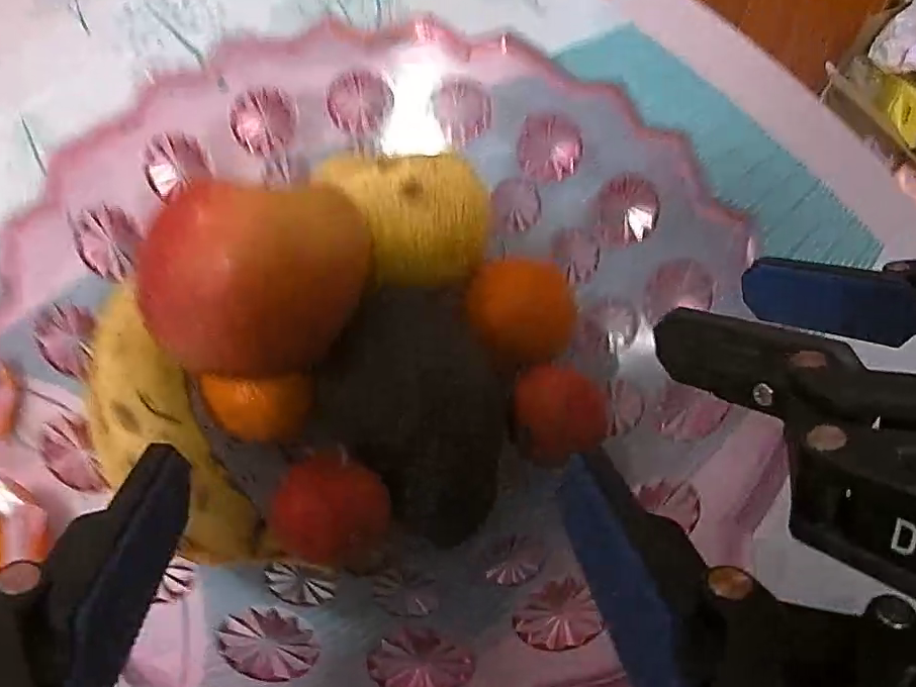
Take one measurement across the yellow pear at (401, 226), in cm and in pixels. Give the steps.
Actual span ≈ 4.2 cm
Endpoints: (399, 156), (403, 285)
Span in the image = sqrt((403 - 399)^2 + (285 - 156)^2) = 129 px
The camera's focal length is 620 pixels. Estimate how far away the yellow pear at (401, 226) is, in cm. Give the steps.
Distance = focal length * actual span / span in the image = 620 * 4.2 / 129 = 20.2 cm
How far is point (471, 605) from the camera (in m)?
0.168
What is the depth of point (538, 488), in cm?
20.0
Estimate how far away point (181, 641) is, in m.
0.140
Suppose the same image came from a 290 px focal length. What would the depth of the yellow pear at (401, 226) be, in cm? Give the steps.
Distance = focal length * actual span / span in the image = 290 * 4.2 / 129 = 9.4 cm
